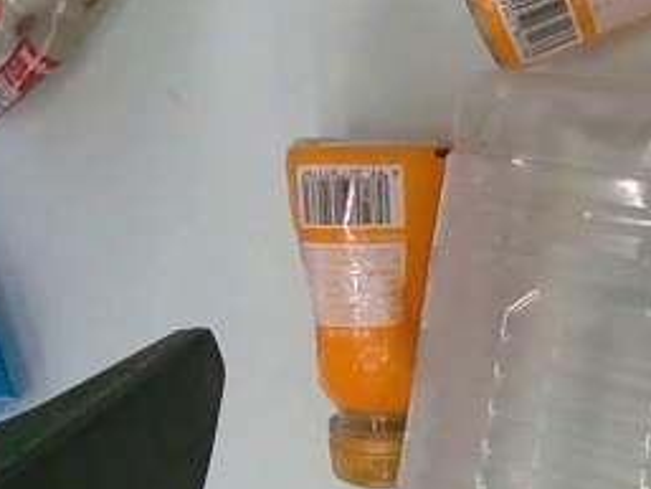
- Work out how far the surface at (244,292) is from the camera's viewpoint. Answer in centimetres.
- 40.9 centimetres.
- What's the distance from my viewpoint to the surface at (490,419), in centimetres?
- 27.0 centimetres.
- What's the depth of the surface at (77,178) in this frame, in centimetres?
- 45.7 centimetres.
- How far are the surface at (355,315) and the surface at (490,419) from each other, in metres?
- 0.063 metres.
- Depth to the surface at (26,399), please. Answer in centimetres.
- 47.1 centimetres.
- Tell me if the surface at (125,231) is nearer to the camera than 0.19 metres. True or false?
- False.
